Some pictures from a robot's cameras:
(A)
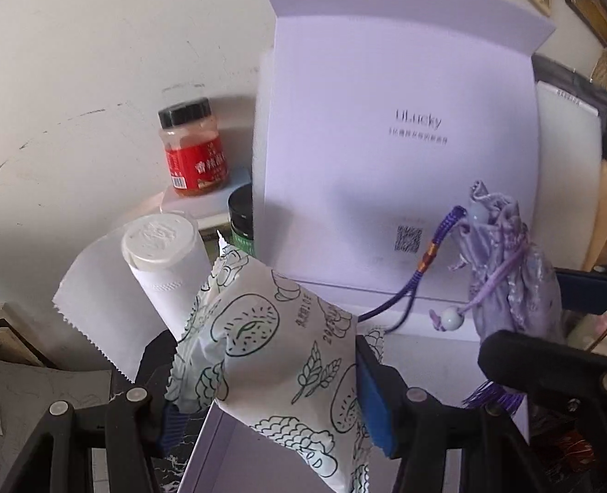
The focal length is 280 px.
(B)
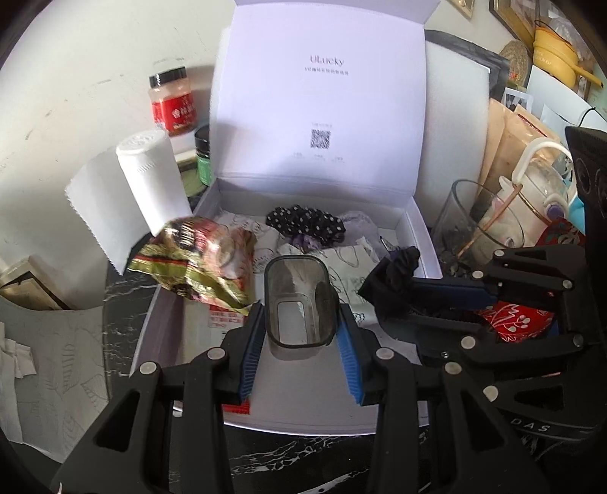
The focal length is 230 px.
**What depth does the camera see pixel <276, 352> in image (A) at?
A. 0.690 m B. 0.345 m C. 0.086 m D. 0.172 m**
C. 0.086 m

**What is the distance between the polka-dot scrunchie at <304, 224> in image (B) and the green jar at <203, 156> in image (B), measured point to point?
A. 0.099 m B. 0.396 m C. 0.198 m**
C. 0.198 m

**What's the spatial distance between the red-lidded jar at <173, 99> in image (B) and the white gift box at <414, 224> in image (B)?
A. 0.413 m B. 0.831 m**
A. 0.413 m

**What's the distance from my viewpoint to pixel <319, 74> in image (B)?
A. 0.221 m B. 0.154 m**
A. 0.221 m

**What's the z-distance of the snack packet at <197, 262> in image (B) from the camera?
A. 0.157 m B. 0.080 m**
A. 0.157 m

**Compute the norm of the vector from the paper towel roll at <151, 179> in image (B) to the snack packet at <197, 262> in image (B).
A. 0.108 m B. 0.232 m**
A. 0.108 m

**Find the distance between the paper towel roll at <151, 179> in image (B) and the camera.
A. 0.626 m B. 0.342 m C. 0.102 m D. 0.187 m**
D. 0.187 m

